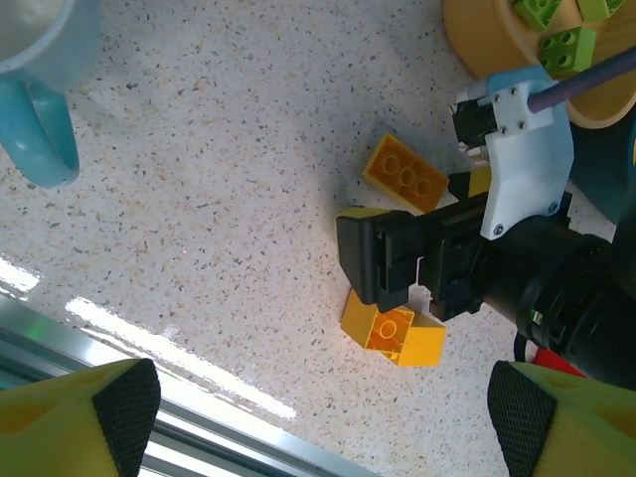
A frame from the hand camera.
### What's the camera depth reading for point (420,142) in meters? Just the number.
0.294

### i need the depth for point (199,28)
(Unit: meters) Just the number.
0.224

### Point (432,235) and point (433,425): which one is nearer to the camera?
point (432,235)

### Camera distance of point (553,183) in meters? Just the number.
0.197

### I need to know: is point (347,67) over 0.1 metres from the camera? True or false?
True.

